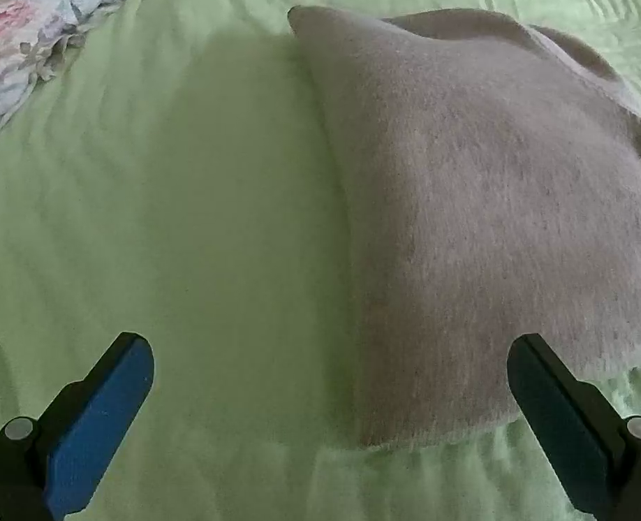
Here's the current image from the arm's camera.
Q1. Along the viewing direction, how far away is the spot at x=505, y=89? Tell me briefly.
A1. Around 21.7 centimetres.

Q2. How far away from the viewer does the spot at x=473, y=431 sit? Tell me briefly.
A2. Close to 16.8 centimetres.

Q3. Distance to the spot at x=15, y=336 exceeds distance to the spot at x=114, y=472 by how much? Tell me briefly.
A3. Something like 4.0 centimetres.

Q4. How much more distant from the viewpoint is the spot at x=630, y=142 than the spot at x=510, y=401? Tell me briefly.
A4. Estimated 4.0 centimetres.

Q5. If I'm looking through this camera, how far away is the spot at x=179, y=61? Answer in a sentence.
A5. It's roughly 35.4 centimetres from the lens.

